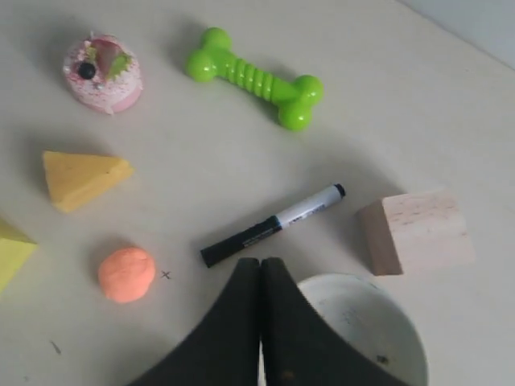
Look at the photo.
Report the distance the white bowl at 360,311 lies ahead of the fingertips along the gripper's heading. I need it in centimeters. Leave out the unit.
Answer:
17.0
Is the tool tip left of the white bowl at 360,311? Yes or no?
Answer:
Yes
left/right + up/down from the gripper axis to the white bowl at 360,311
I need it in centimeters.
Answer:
right 8.7; down 14.6
